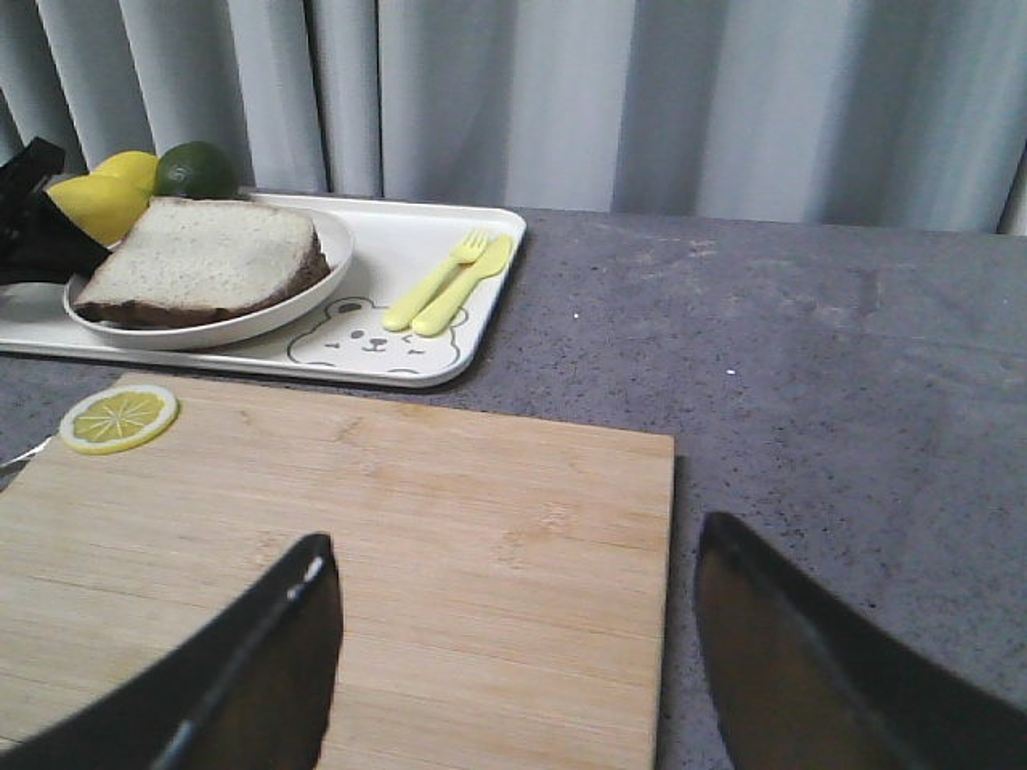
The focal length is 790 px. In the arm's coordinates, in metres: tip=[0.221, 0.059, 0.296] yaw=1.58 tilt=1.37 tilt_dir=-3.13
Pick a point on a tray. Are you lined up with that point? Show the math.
Tray: at (340, 344)
Going straight down, the gripper lands: below the picture
Offset right in the picture ~ -0.124 m
Offset up in the picture ~ 0.372 m
Picture right, in the arm's axes = (cos(yaw), sin(yaw)) = (cos(1.58), sin(1.58)) = (-0.009, 1.000)
Picture up, in the arm's axes = (-sin(yaw), cos(yaw)) = (-1.000, -0.009)
Move = offset right * picture right + offset up * picture up = -0.124 * (-0.009, 1.000) + 0.372 * (-1.000, -0.009) = (-0.371, -0.127) m
Target = tip + move = (0.221, 0.059) + (-0.371, -0.127) = (-0.150, -0.068) m
Distance to move = sqrt((-0.371)**2 + (-0.127)**2) = 0.392 m
Lined up (within 0.02 m)? 0.392 >= 0.02, so no
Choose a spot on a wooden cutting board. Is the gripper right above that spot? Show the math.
Wooden cutting board: at (501, 541)
Going straight down, the gripper lands: below the picture
Offset right in the picture ~ -0.015 m
Offset up in the picture ~ 0.178 m
Picture right, in the arm's axes = (cos(yaw), sin(yaw)) = (cos(1.58), sin(1.58)) = (-0.009, 1.000)
Picture up, in the arm's axes = (-sin(yaw), cos(yaw)) = (-1.000, -0.009)
Move = offset right * picture right + offset up * picture up = -0.015 * (-0.009, 1.000) + 0.178 * (-1.000, -0.009) = (-0.178, -0.017) m
Target = tip + move = (0.221, 0.059) + (-0.178, -0.017) = (0.043, 0.042) m
Distance to move = sqrt((-0.178)**2 + (-0.017)**2) = 0.179 m
Lined up (within 0.02 m)? 0.179 >= 0.02, so no
